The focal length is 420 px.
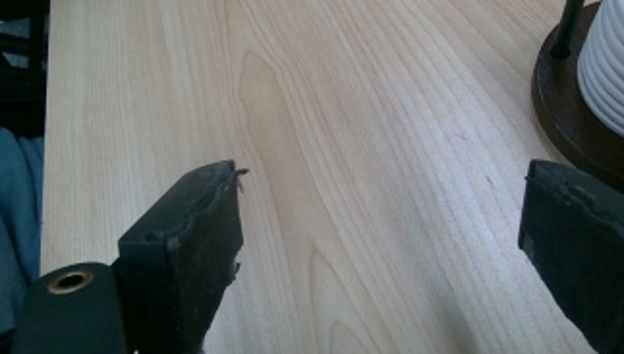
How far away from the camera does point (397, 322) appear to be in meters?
0.16

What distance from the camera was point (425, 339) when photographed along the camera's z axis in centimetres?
15.3

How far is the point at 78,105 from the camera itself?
25.7 centimetres

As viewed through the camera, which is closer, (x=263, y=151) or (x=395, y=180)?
(x=395, y=180)

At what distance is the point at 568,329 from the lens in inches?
5.62

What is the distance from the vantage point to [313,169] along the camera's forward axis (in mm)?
198

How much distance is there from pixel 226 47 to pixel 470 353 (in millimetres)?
203

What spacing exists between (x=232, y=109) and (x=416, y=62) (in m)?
0.10

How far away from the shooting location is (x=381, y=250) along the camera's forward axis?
0.566ft

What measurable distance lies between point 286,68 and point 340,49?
31 millimetres

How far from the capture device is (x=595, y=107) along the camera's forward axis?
16.0 cm

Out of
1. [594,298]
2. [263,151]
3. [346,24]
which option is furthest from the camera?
[346,24]

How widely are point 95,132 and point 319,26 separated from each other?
0.14 metres

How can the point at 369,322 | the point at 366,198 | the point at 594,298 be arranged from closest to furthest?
the point at 594,298
the point at 369,322
the point at 366,198

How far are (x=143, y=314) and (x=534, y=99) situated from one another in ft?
0.59

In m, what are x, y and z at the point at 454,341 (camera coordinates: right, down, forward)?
(0.052, 0.060, 0.151)

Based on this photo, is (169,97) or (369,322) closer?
(369,322)

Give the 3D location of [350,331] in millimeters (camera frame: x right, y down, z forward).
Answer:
(15, 59, 161)

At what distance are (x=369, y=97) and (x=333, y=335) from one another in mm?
112

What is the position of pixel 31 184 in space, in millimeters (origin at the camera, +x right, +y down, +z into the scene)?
(-167, 4, 265)

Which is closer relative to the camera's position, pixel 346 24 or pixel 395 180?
pixel 395 180

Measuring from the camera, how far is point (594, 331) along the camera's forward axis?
2.80 inches

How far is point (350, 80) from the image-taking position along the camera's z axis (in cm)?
21.6
